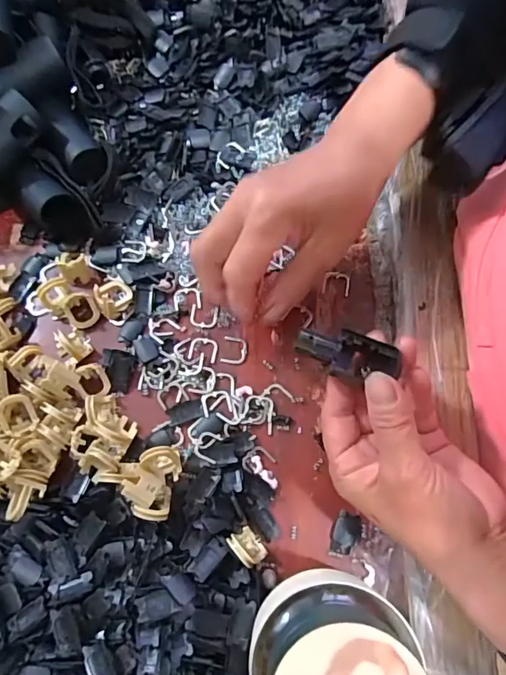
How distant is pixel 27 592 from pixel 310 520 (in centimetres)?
16.8

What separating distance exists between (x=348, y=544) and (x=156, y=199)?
0.268 metres

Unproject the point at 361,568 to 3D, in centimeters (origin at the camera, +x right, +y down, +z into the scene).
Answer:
(6.5, 13.9, 26.6)

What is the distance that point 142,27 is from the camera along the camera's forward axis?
1.249ft

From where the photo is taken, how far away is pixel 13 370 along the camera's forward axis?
0.971 ft

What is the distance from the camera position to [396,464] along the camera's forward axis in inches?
8.53

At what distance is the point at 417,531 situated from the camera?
212 mm

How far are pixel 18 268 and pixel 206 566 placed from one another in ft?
0.828

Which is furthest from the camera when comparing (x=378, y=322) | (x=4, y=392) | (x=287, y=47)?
(x=287, y=47)

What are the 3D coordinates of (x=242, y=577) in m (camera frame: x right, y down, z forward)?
(-0.006, 0.140, 0.255)

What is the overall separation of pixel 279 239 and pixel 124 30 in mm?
263

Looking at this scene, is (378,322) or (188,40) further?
(188,40)

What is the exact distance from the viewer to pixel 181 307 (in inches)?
12.94

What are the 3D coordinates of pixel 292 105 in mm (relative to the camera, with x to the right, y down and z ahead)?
(29, -173, 373)

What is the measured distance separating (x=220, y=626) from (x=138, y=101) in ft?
1.205

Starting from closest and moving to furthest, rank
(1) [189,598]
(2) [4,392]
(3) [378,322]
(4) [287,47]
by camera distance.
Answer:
(1) [189,598], (2) [4,392], (3) [378,322], (4) [287,47]

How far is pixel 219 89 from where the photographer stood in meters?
0.369

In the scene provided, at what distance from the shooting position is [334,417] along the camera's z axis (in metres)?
0.250

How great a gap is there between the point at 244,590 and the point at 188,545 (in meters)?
0.041

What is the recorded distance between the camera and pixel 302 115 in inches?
14.67

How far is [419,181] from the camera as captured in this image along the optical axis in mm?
337

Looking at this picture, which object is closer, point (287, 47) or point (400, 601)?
point (400, 601)

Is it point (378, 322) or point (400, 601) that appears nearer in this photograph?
point (400, 601)
